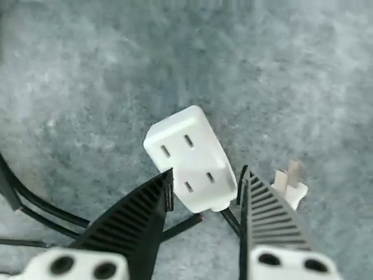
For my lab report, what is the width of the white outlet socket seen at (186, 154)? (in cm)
about 2.6 centimeters
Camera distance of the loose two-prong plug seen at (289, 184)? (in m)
about 0.142 meters
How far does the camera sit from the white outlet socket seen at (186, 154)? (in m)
about 0.120 meters
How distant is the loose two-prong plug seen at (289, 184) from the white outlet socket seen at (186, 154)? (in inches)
about 2.4 inches
